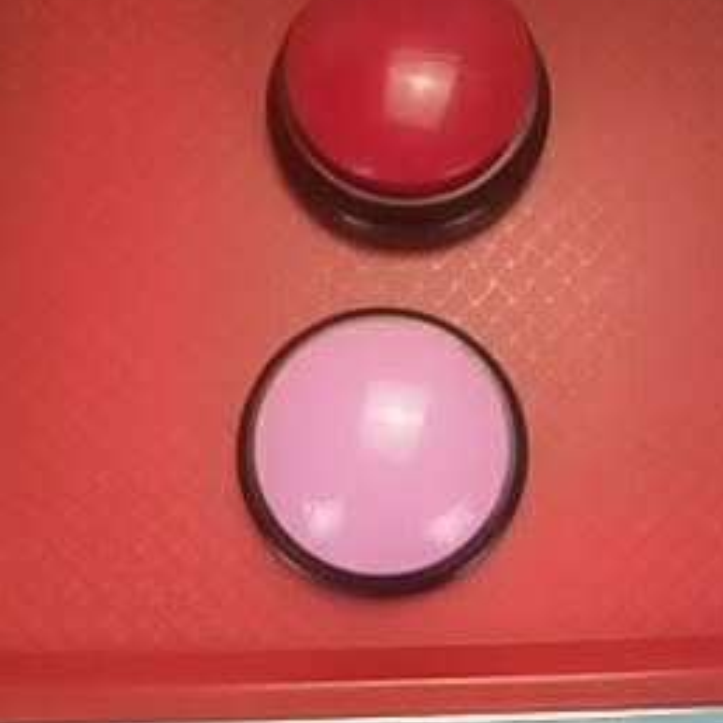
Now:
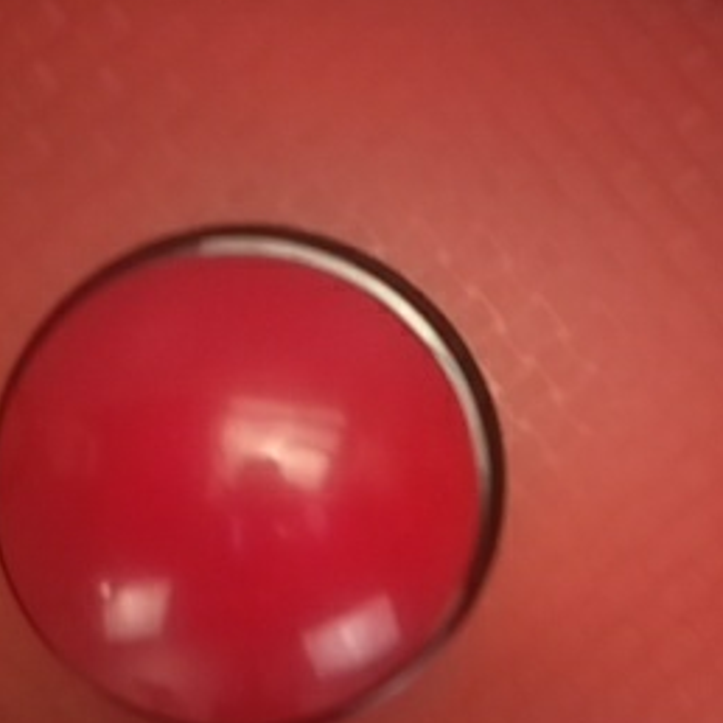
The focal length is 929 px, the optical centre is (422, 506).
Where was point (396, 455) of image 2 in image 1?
[484, 37]
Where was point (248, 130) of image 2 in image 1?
out of view
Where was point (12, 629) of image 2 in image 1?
[280, 217]
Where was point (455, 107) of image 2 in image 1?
out of view
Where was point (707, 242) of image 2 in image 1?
out of view
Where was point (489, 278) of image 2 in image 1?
out of view
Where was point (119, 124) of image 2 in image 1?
out of view
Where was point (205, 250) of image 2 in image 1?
out of view
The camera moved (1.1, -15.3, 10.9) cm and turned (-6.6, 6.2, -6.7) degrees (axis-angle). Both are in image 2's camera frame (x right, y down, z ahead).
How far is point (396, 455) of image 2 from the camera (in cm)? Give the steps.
Same point in image 1: (484, 37)
Lens distortion: too large to triangulate
Estimated depth ≈ 13.4 cm
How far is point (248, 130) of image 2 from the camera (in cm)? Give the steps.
Same point in image 1: out of view, so can't triangulate
Estimated depth ≈ 16.3 cm
